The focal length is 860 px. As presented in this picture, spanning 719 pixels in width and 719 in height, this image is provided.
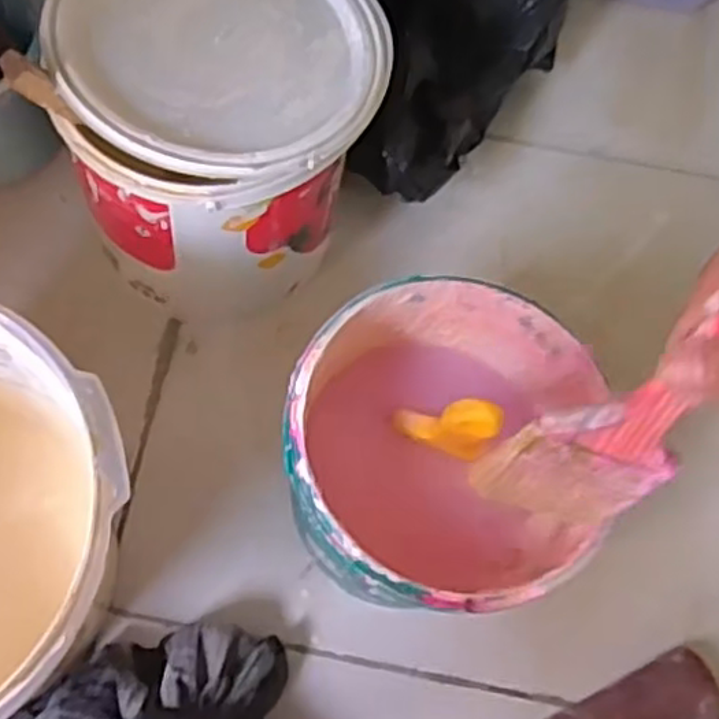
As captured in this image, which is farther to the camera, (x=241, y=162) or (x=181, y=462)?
(x=181, y=462)

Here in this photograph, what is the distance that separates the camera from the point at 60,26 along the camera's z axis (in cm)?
40.9

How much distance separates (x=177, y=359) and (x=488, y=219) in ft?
0.820

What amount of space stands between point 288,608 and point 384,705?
0.258 feet

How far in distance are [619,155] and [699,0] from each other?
17.5 cm

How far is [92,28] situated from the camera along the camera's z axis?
1.355 ft

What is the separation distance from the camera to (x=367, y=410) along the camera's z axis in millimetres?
499

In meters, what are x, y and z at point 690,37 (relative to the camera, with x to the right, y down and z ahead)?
(0.272, -0.268, 0.732)

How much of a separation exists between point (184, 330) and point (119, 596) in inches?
6.96

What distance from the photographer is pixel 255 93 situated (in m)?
0.432

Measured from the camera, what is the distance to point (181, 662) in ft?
1.572

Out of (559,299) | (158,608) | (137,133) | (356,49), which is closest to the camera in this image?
(137,133)

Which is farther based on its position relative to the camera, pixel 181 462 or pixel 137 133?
pixel 181 462

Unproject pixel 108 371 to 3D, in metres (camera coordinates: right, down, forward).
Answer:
(-0.171, 0.008, 0.572)

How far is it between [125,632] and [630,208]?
1.470 feet

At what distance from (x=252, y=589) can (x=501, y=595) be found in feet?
0.597

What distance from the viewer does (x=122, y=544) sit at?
1.762 ft

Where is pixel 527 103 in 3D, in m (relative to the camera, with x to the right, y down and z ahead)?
(0.130, -0.202, 0.684)

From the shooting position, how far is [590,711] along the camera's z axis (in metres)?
0.521

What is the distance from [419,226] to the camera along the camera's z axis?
0.635m

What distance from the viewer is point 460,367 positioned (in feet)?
1.695

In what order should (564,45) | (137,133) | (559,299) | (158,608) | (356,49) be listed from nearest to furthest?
1. (137,133)
2. (356,49)
3. (158,608)
4. (559,299)
5. (564,45)
